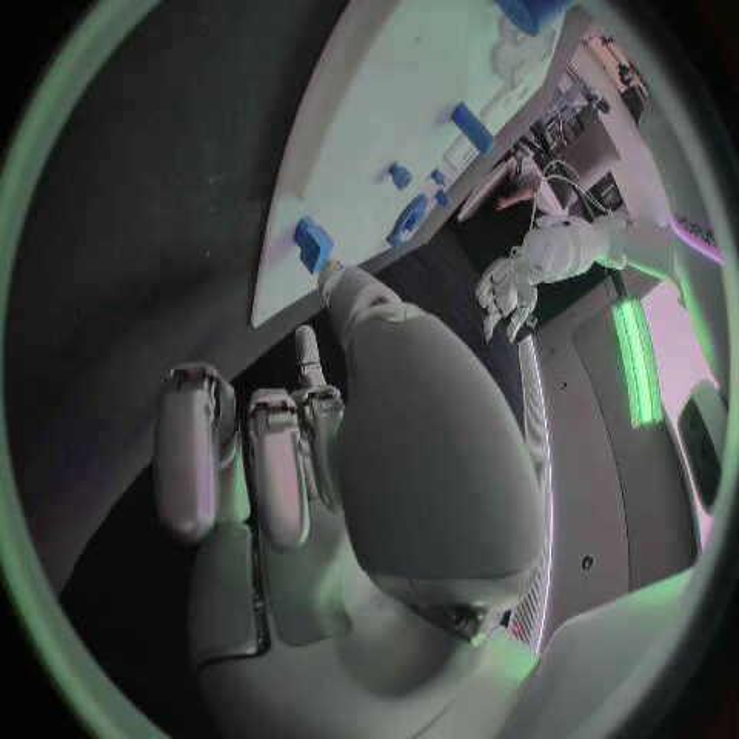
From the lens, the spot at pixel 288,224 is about 11.4 cm away.
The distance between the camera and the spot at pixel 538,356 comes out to 189.3 cm.
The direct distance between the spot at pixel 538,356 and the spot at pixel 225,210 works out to 275.6 cm.
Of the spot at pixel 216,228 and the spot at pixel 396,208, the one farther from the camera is the spot at pixel 396,208.
